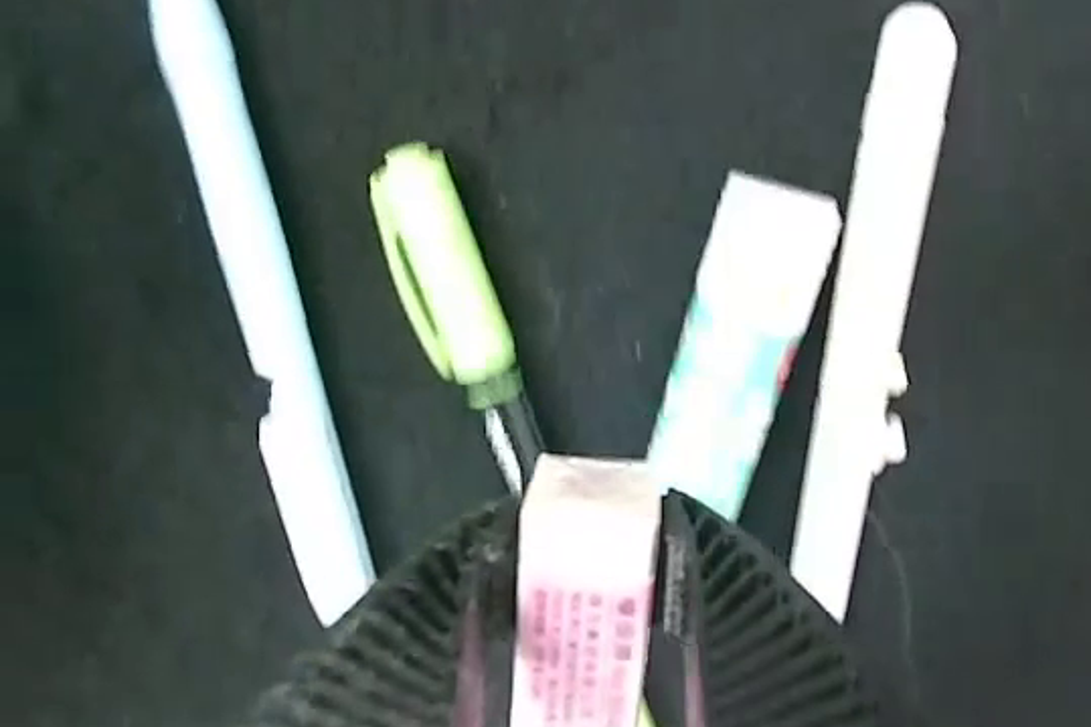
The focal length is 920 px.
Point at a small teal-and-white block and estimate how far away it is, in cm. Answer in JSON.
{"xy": [739, 339], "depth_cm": 17.0}
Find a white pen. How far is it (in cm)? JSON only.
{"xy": [877, 296], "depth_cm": 17.5}
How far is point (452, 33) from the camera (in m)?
0.159
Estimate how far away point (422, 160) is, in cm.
16.2
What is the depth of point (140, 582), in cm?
19.5
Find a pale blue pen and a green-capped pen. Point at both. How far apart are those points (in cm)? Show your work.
Pale blue pen: at (239, 276), depth ~ 16.9 cm
Green-capped pen: at (442, 292), depth ~ 16.7 cm
Offset in the image plane ~ 3.7 cm
Depth offset = 16.9 - 16.7 = 0.2 cm
Distance = sqrt(offset in the image plane**2 + depth offset**2) = sqrt(3.7**2 + 0.2**2) = 3.7 cm
